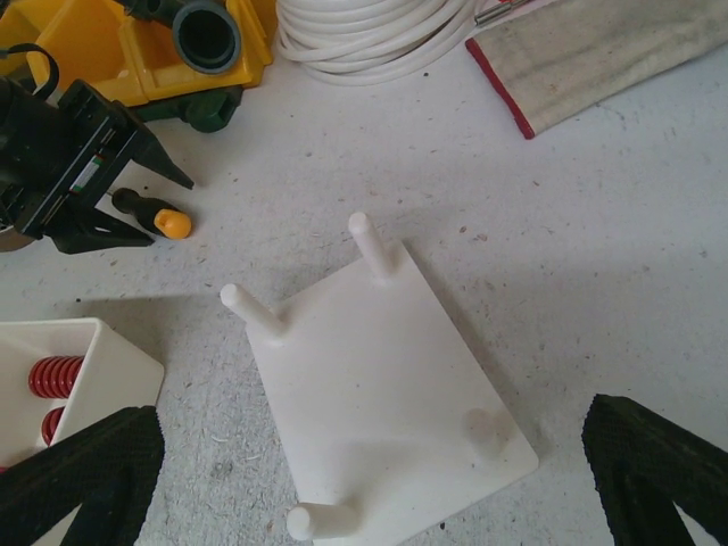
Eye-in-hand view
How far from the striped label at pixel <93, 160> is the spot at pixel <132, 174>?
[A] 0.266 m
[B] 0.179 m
[B]
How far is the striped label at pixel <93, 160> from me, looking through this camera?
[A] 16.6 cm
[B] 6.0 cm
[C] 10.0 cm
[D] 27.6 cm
[D]
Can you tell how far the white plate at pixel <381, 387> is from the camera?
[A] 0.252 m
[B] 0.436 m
[A]
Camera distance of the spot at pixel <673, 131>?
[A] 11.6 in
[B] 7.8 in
[A]
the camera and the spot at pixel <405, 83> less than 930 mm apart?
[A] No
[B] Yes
[B]
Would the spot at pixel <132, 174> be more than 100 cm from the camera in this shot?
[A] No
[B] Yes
[A]
